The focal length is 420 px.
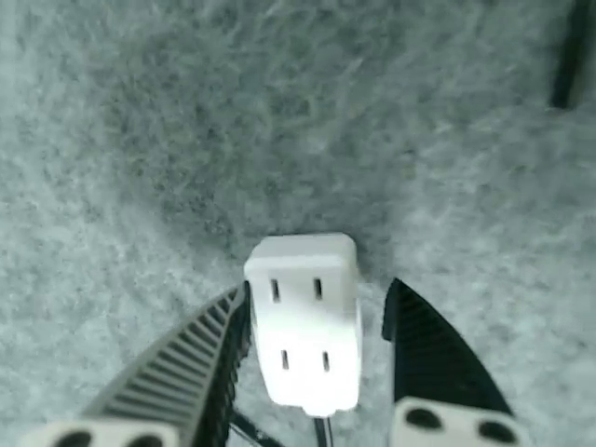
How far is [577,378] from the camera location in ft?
0.483

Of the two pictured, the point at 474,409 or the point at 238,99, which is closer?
the point at 474,409

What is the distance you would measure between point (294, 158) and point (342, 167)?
1.5 centimetres

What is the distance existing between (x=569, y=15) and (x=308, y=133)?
0.075 m

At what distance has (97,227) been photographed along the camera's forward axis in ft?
0.509

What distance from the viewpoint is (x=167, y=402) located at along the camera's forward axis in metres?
0.082

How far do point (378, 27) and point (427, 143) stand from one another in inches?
1.41

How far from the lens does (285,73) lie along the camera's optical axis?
0.124m

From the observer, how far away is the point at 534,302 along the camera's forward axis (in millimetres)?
139

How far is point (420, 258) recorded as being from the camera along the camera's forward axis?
0.457 feet

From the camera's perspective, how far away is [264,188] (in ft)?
0.456

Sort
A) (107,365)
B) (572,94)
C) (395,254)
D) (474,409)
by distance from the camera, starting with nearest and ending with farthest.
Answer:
(474,409), (572,94), (395,254), (107,365)

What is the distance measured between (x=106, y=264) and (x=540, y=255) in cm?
15.2

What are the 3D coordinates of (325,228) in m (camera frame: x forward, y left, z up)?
(0.140, -0.010, -0.001)

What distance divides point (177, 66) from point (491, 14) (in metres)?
0.089

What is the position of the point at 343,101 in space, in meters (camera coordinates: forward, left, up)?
(0.125, -0.014, 0.037)

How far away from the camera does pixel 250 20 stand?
120mm

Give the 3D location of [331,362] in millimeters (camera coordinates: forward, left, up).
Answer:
(133, -11, -43)

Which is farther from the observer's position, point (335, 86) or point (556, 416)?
point (556, 416)

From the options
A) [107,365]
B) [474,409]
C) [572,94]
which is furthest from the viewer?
[107,365]

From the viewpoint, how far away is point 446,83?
119 mm

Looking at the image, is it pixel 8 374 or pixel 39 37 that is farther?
pixel 8 374

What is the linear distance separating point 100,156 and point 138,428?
10.0 cm
